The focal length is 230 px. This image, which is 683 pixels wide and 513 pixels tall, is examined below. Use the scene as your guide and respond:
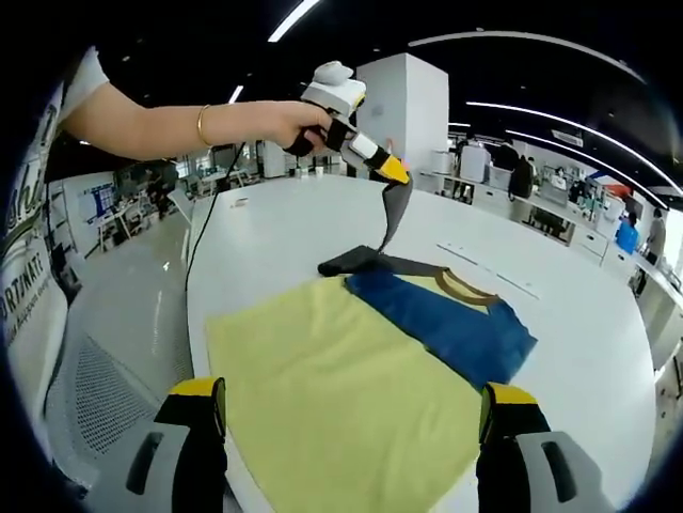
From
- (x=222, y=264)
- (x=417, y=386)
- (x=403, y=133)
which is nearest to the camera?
(x=417, y=386)

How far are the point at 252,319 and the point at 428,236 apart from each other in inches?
19.52

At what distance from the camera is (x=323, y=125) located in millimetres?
226

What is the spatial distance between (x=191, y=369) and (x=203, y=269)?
29.0 centimetres

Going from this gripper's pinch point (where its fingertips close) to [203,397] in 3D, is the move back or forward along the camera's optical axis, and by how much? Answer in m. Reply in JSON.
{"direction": "back", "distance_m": 0.055}

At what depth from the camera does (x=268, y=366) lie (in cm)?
24.7

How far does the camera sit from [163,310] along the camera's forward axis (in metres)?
0.321

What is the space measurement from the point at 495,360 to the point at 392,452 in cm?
17.6

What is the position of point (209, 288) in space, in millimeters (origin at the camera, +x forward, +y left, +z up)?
(385, 278, -20)

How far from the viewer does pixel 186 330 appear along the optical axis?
0.945 feet

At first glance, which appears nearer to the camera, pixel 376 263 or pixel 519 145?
pixel 376 263

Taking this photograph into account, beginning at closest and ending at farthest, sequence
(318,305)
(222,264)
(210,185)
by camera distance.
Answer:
(318,305), (222,264), (210,185)

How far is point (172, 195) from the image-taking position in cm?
85.0

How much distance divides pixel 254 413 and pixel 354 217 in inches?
25.64

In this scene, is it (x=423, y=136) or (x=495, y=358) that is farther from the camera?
(x=423, y=136)

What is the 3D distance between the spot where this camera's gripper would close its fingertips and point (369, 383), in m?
0.120

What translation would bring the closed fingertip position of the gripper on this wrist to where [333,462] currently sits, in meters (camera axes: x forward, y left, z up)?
(0.026, 0.026, -0.111)

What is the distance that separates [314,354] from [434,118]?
3490mm

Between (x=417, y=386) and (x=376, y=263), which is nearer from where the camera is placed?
(x=417, y=386)

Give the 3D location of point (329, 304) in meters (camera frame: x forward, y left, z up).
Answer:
(0.349, 0.032, -0.041)

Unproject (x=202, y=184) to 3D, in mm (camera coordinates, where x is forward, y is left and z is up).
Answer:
(4097, 3439, 2174)

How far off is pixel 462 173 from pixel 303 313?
2546 mm

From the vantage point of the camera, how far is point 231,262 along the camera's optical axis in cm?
47.3

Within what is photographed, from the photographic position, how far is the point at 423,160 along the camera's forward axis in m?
2.710

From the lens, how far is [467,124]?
478.1cm

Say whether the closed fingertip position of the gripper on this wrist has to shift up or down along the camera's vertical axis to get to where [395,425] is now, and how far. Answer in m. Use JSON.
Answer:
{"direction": "down", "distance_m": 0.090}

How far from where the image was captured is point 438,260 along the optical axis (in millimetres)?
479
